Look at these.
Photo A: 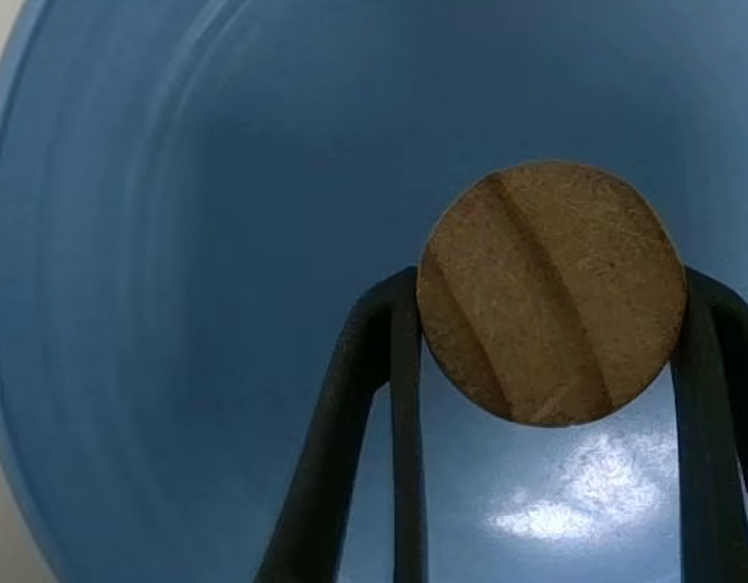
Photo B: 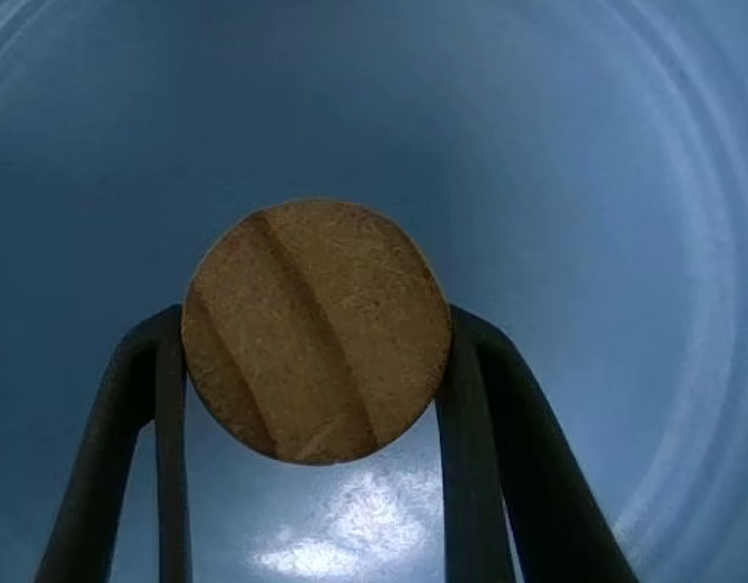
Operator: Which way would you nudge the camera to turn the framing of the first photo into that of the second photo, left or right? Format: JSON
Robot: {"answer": "right"}
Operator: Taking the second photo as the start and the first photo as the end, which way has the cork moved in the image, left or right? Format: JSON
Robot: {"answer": "right"}
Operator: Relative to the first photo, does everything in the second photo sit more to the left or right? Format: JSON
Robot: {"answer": "left"}
